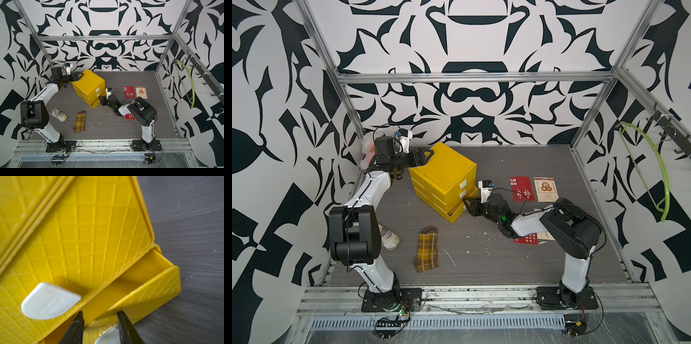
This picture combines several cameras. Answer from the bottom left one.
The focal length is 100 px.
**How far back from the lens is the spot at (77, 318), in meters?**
Depth: 0.078 m.

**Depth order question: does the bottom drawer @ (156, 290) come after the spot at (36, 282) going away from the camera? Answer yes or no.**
yes

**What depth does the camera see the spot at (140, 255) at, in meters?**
Maybe 0.086 m.

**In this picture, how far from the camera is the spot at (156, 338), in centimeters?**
Its depth is about 11.6 cm.

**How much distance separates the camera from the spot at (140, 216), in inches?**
I'd estimate 2.6 in.

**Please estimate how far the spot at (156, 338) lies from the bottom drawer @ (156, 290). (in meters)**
Close to 0.063 m.

